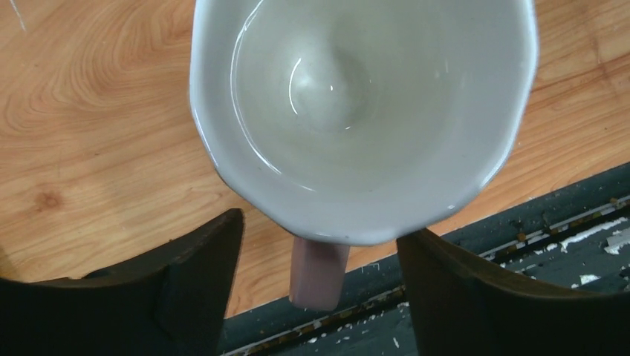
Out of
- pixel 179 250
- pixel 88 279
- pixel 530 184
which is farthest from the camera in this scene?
pixel 530 184

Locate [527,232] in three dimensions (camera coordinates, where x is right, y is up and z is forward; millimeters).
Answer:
(146, -36, 225)

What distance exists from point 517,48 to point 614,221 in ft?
0.731

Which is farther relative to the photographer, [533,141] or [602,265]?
[602,265]

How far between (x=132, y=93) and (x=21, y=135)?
68 millimetres

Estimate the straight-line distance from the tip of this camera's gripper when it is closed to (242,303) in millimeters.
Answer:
103

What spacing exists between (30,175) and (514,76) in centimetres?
24.2

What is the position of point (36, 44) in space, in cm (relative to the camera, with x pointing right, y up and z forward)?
(-15.2, 7.3, 16.9)

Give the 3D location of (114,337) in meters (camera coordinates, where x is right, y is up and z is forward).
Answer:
(-0.039, -0.030, 0.060)

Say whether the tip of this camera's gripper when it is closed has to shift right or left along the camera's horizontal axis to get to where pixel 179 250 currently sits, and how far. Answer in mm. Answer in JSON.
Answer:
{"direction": "left", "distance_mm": 41}

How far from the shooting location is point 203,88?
0.238 feet

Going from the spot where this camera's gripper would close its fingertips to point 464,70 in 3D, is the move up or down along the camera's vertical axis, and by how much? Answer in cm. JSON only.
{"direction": "up", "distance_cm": 5.0}

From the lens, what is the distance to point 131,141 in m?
0.184

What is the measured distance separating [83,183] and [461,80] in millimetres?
207

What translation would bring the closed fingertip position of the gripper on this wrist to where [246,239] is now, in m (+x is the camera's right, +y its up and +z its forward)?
(-0.046, -0.019, 0.053)

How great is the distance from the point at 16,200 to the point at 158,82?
11.1cm

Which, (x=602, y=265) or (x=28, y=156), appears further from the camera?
(x=602, y=265)

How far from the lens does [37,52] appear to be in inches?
6.69

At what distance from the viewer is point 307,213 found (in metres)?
0.084

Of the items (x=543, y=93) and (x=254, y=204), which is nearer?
(x=254, y=204)

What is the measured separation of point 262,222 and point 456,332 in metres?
0.139

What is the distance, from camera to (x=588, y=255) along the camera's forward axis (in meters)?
0.224

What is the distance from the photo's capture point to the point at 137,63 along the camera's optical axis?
17.5 centimetres

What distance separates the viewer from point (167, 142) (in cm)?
18.6

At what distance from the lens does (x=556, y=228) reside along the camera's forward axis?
0.223 meters

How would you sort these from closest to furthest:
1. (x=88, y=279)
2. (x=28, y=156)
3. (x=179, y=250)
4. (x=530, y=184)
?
(x=88, y=279)
(x=179, y=250)
(x=28, y=156)
(x=530, y=184)

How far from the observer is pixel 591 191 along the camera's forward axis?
22.0 cm
